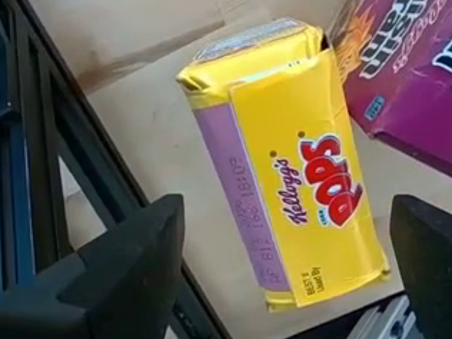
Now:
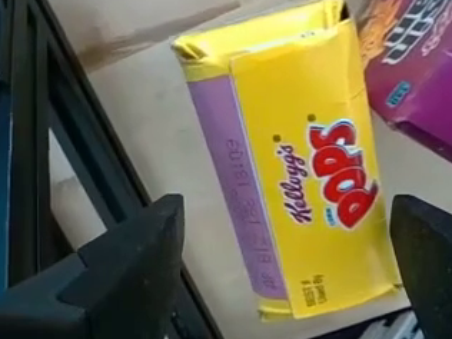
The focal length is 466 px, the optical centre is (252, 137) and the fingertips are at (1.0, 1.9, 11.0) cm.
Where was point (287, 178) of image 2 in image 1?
[284, 187]
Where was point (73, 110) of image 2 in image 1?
[76, 130]
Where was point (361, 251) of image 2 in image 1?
[351, 244]
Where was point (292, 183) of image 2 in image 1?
[288, 191]
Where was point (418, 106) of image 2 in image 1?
[392, 118]
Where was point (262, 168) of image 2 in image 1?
[262, 179]
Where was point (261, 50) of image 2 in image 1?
[255, 80]
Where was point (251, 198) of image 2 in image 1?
[253, 205]
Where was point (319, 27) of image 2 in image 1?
[303, 57]
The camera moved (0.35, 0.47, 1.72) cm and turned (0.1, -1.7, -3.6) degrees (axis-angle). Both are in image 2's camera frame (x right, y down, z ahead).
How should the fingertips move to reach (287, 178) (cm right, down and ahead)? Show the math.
Match in image 1: (284, 187)
Lens distortion: small
Corrected for the turn = (284, 187) rotated by (-0.1, 1.7, 3.6) degrees = (295, 190)
Parallax in y = 190 - 178 = 12 px
Pixels from centre = 190 - 137 = 53 px
Depth = (focal length · move down - pixels from centre · move ahead) / parallax = (466 · 0.47 - 53 · 1.72) / 12 = (219.02 - 91.16) / 12 = 127.86 / 12 = 10.7 cm
Right of the camera = (x - centre x) · depth / focal length = (287 - 252) · 10.7 / 466 = 0.8 cm
Down from the camera = (y - centre y) · depth / focal length = (178 - 137) · 10.7 / 466 = 0.9 cm
Offset = (right, down, depth) - fingertips = (0.8, 0.9, 10.7) - (1.0, 1.9, 11.0) = (-0.2, -1.0, -0.3) cm
Between the fingers? yes
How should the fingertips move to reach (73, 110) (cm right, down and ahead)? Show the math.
Match in image 1: (76, 130)
Lens distortion: small
Corrected for the turn = (76, 130) rotated by (-0.1, 1.7, 3.6) degrees = (92, 120)
Parallax in x = 92 - 73 = 19 px
Pixels from centre = 92 - 252 = -160 px
Depth = (focal length · move right - pixels from centre · move ahead) / parallax = (466 · 0.35 - (-160) · 1.72) / 19 = (163.1 - (-275.2)) / 19 = 438.3 / 19 = 23.1 cm
Right of the camera = (x - centre x) · depth / focal length = (73 - 252) · 23.1 / 466 = -8.9 cm
Down from the camera = (y - centre y) · depth / focal length = (110 - 137) · 23.1 / 466 = -1.3 cm
Offset = (right, down, depth) - fingertips = (-8.9, -1.3, 23.1) - (1.0, 1.9, 11.0) = (-9.9, -3.2, 12.1) cm
Between the fingers? no
